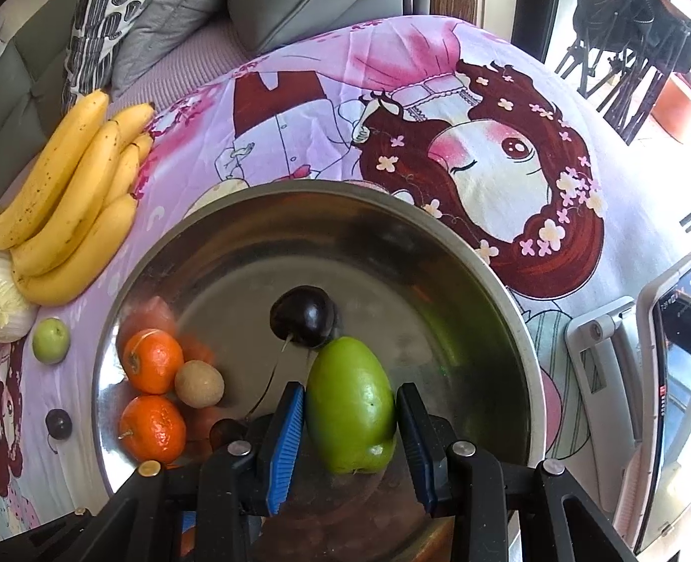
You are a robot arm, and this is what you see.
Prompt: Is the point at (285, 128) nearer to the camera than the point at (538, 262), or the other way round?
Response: point at (538, 262)

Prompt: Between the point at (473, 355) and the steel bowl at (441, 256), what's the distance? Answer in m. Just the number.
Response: 0.044

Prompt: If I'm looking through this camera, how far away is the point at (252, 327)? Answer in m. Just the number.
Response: 0.158

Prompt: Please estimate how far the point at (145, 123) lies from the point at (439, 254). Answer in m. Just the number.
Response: 0.282

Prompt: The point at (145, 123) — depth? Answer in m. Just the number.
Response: 0.216

